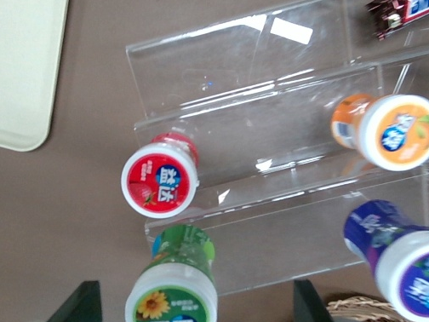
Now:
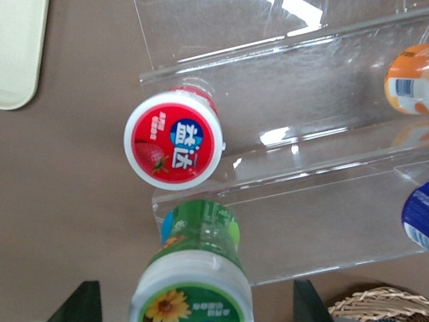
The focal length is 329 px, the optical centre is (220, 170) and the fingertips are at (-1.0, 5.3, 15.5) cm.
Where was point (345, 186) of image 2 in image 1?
[298, 210]
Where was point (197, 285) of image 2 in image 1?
[174, 287]
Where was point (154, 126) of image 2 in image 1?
[143, 171]
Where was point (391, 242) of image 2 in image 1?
[337, 254]
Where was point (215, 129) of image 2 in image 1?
[190, 172]
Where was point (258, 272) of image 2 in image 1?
[232, 282]
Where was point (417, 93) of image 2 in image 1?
[350, 135]
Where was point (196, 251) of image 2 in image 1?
[174, 264]
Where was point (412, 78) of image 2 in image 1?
[346, 123]
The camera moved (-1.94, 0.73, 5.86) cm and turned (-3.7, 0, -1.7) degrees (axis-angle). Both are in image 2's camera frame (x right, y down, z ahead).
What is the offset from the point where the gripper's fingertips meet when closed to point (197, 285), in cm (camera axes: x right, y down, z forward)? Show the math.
Match in image 1: (174, 287)
Lens distortion: small
Without the rotation = (174, 287) rotated by (3.7, 0, 1.7) degrees = (172, 262)
Disparity in x = 172 - 197 = -25 px
Pixels from centre = 172 - 220 = -48 px
Depth = (focal length × move right - pixels from centre × move ahead) / disparity = (329 × (-1.94) - (-48) × 5.86) / (-25) = (-638.26 - (-281.28)) / (-25) = -356.98 / (-25) = 14.3 cm
Right of the camera = (x - centre x) × depth / focal length = (197 - 220) × 14.3 / 329 = -1.0 cm
Down from the camera = (y - centre y) × depth / focal length = (285 - 170) × 14.3 / 329 = 5.0 cm
From the fingertips = (right, down, depth) - fingertips = (-1.0, 5.0, 14.3) - (-1.0, 5.3, 15.5) = (0.0, -0.3, -1.2) cm
Between the fingers? yes
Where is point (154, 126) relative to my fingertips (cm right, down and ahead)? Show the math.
Match in image 1: (143, 171)
Lens distortion: small
Without the rotation = (143, 171) rotated by (3.7, 0, 1.7) degrees = (143, 147)
Disparity in y = 147 - 126 = 21 px
Pixels from centre = 147 - 170 = -23 px
Depth = (focal length × move down - pixels from centre × move ahead) / disparity = (329 × 0.73 - (-23) × 5.86) / 21 = (240.17 - (-134.78)) / 21 = 374.95 / 21 = 17.9 cm
Right of the camera = (x - centre x) × depth / focal length = (154 - 220) × 17.9 / 329 = -3.6 cm
Down from the camera = (y - centre y) × depth / focal length = (126 - 170) × 17.9 / 329 = -2.4 cm
From the fingertips = (right, down, depth) - fingertips = (-3.6, -2.4, 17.9) - (-1.0, 5.3, 15.5) = (-2.6, -7.7, 2.4) cm
Between the fingers? no
